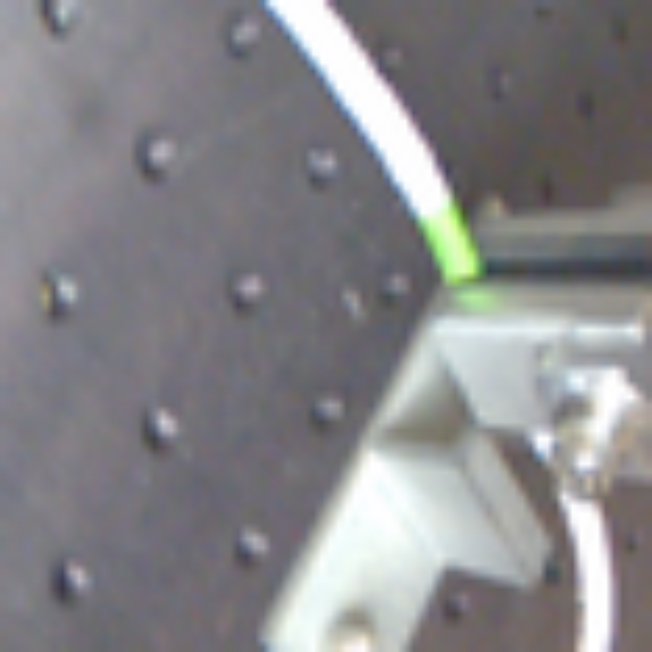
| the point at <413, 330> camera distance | 18.5cm |
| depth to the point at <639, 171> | 23.9cm |
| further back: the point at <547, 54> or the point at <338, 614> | the point at <547, 54> |
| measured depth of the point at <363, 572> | 17.4cm |
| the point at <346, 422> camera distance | 17.4cm |
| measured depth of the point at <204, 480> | 15.4cm |
